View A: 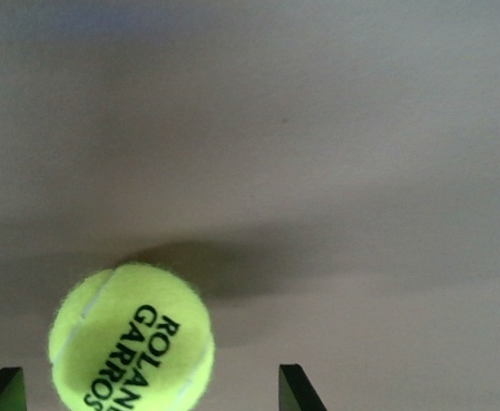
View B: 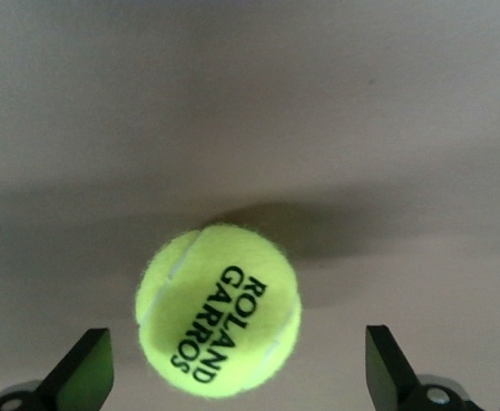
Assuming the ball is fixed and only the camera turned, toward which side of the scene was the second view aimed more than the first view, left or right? Left
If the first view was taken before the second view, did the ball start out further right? No
